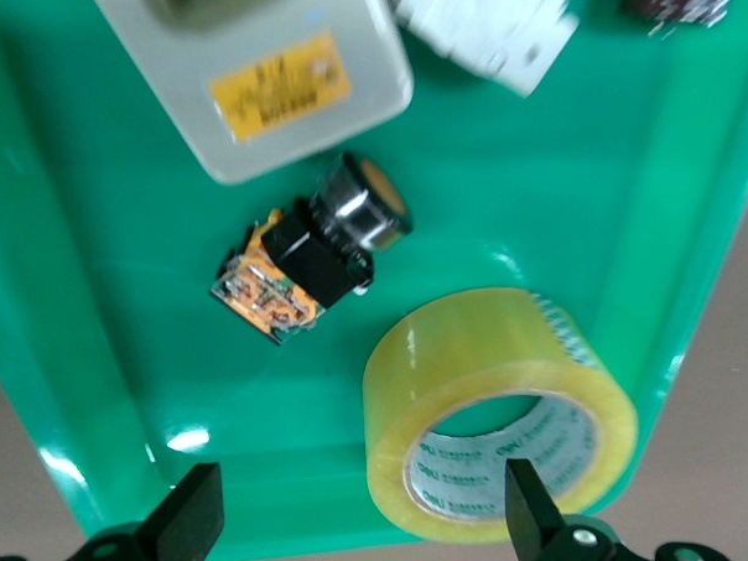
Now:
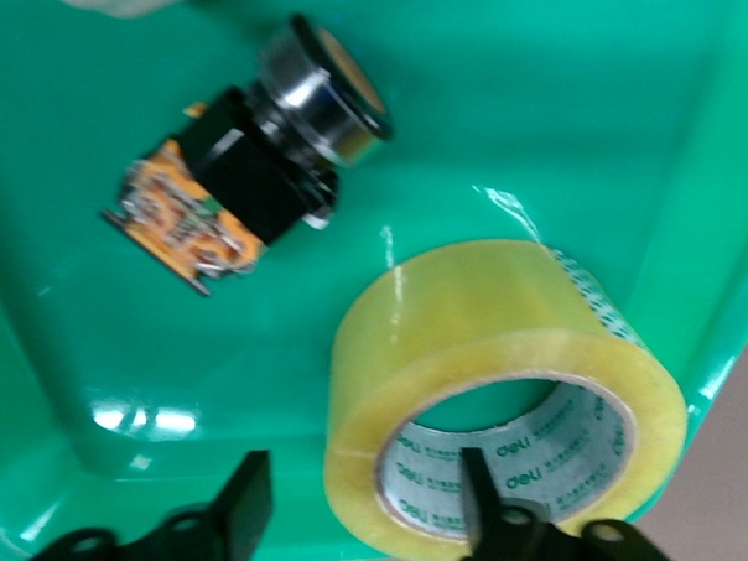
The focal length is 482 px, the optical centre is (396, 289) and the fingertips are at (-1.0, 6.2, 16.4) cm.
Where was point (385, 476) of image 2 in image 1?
[411, 473]
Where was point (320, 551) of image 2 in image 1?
[358, 538]
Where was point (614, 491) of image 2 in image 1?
[589, 477]
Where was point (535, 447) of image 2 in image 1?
[527, 446]
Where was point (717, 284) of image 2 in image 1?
[656, 315]
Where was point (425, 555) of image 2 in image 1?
[444, 534]
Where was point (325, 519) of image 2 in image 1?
[361, 513]
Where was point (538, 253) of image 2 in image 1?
[520, 298]
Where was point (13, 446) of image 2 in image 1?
[116, 462]
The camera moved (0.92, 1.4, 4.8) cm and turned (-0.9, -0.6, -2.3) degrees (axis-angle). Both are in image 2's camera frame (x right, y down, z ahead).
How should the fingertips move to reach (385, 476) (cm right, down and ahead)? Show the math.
Same point in image 1: (411, 473)
Lens distortion: small
With the camera's turn undone = (411, 473) rotated by (0.9, 0.6, 2.3) degrees = (409, 465)
Disparity in x = 409 - 385 = 24 px
Pixels from centre = 409 - 396 = 13 px
Depth = (focal length * move right - pixels from centre * move ahead) / disparity = (482 * 0.92 - 13 * 4.8) / 24 = (443.44 - 62.4) / 24 = 381.04 / 24 = 15.9 cm
Right of the camera = (x - centre x) * depth / focal length = (385 - 396) * 15.9 / 482 = -0.4 cm
Down from the camera = (y - centre y) * depth / focal length = (476 - 289) * 15.9 / 482 = 6.2 cm
From the fingertips = (right, down, depth) - fingertips = (-0.4, 6.2, 15.9) - (-1.0, 6.2, 16.4) = (0.6, 0.0, -0.5) cm
If I closed now, would that point be between the fingertips? yes
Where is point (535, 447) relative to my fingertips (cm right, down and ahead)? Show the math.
Same point in image 1: (527, 446)
Lens distortion: small
With the camera's turn undone = (527, 446) rotated by (0.9, 0.6, 2.3) degrees = (526, 443)
Disparity in x = 526 - 535 = -9 px, too small to triangulate
Depth ~ 18.9 cm
Right of the camera = (x - centre x) * depth / focal length = (535 - 396) * 18.9 / 482 = 5.5 cm
Down from the camera = (y - centre y) * depth / focal length = (447 - 289) * 18.9 / 482 = 6.2 cm
From the fingertips = (right, down, depth) - fingertips = (5.5, 6.2, 18.9) - (-1.0, 6.2, 16.4) = (6.5, 0.0, 2.5) cm
If I closed now, would that point be between the fingertips? no
